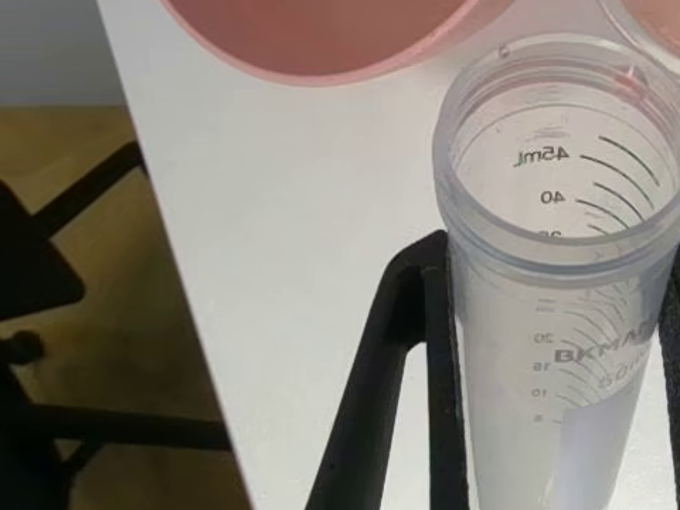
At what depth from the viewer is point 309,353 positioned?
1.253ft

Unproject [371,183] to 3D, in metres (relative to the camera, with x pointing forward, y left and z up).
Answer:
(0.353, -0.014, 0.027)

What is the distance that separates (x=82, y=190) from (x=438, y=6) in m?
1.02

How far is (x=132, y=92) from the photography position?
0.42 meters

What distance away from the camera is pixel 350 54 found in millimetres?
291

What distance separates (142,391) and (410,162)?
1.27 m

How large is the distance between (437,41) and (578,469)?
5.13 inches

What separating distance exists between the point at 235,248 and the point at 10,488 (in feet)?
2.34

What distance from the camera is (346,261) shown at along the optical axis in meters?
0.36

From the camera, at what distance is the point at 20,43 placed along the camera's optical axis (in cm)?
73.6

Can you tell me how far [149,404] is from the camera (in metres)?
1.53

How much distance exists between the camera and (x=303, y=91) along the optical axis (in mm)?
367

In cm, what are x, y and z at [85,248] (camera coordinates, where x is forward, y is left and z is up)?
(157.3, 40.4, 0.8)

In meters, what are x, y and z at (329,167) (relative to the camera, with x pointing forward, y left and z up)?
(0.364, 0.002, 0.034)

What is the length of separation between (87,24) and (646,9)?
539mm

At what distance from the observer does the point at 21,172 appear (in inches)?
64.60

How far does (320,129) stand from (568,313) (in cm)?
26.4

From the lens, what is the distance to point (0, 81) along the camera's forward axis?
800 millimetres
